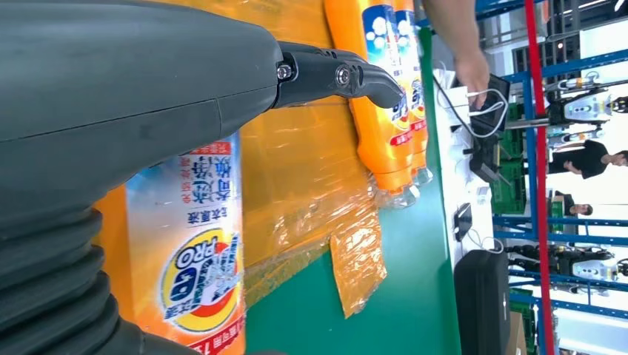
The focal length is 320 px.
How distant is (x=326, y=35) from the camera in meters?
0.391

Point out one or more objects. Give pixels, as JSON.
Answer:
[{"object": "label", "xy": [200, 252]}]
